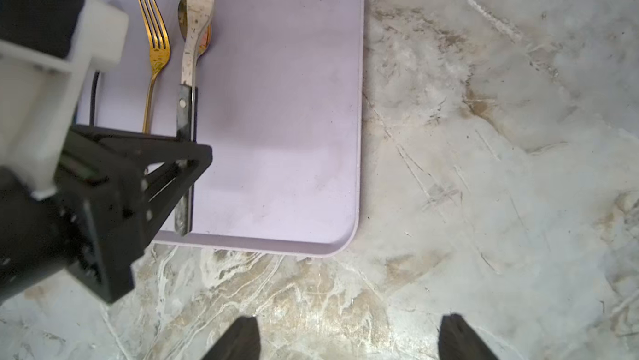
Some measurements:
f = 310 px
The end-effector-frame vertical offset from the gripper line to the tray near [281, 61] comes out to 3 centimeters up.
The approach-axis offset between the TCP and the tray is 25 centimeters.
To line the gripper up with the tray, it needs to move 7 centimeters left.
